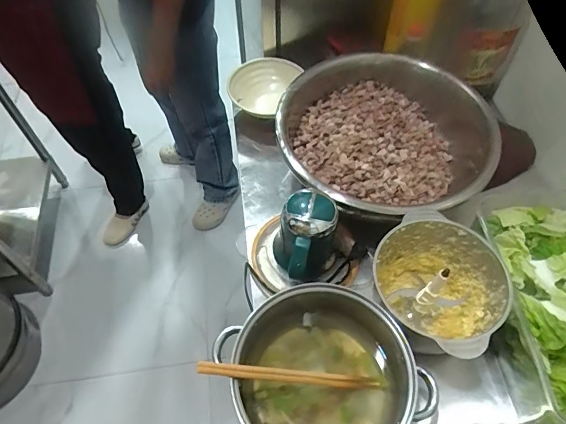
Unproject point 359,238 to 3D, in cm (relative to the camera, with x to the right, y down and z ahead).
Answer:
(13.1, 4.6, 73.2)

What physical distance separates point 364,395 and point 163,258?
1286 mm

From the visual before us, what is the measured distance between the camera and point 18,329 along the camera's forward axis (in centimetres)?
133.7

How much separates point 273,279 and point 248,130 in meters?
0.348

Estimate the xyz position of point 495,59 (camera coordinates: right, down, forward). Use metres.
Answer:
(0.436, -0.313, 0.874)

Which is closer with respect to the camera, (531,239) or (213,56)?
(531,239)

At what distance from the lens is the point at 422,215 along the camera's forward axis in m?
0.645

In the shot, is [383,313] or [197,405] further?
[197,405]

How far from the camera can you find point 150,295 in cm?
169.6

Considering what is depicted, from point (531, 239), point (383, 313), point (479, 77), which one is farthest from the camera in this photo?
point (479, 77)

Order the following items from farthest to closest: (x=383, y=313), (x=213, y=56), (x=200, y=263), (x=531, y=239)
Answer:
(x=200, y=263) > (x=213, y=56) > (x=531, y=239) > (x=383, y=313)

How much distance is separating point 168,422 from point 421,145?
3.682ft

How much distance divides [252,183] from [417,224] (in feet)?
1.110

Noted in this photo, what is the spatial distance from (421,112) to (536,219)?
1.053 ft

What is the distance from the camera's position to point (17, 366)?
132.9 centimetres

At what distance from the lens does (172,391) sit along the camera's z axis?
4.472 ft

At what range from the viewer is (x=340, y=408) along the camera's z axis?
604mm

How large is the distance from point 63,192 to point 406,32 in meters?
1.585

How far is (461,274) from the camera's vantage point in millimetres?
691

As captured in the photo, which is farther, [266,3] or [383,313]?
[266,3]

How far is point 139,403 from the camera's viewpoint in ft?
4.464

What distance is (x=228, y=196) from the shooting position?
1706 millimetres

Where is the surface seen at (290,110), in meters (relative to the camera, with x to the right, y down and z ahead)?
(0.014, -0.199, 0.833)
